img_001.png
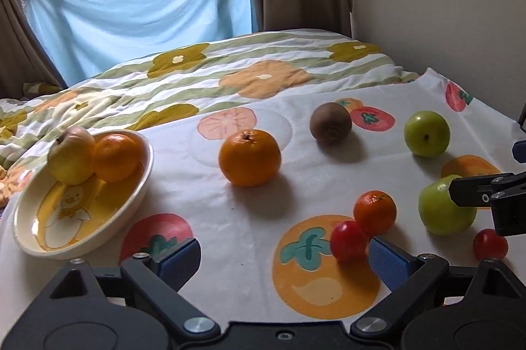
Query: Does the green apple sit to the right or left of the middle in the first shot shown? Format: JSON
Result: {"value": "right"}
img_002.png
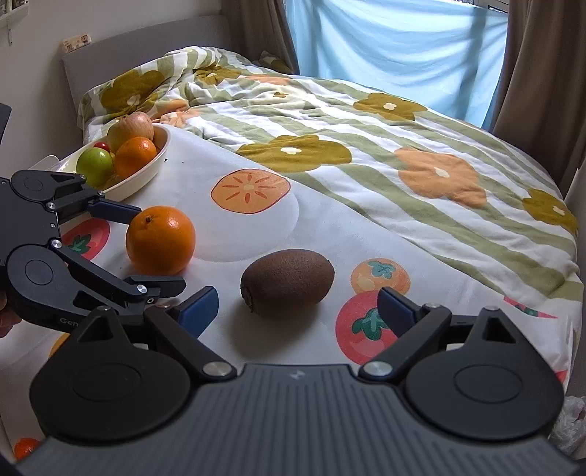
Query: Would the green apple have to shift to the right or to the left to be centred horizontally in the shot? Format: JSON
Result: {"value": "right"}
